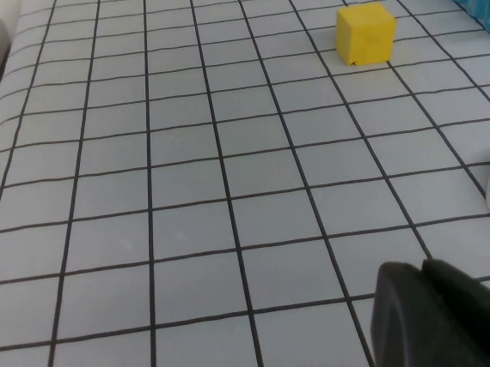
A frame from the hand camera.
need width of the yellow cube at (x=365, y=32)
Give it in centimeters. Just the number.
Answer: 4.8
